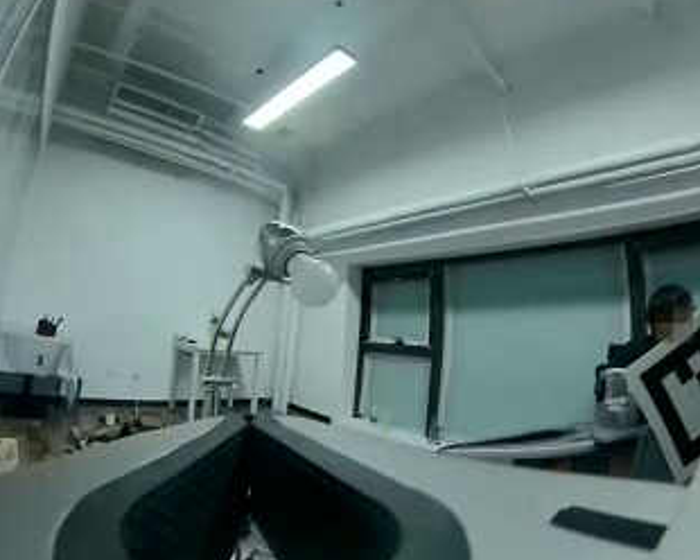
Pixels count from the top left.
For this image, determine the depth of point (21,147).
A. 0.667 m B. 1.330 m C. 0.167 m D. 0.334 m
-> B. 1.330 m
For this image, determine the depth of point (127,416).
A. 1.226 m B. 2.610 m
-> B. 2.610 m
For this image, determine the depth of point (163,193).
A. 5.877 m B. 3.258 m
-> B. 3.258 m
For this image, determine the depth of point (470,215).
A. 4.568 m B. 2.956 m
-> B. 2.956 m
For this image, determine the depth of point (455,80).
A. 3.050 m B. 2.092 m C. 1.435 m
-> A. 3.050 m
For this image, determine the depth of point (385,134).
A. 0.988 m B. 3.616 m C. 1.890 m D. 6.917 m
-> B. 3.616 m
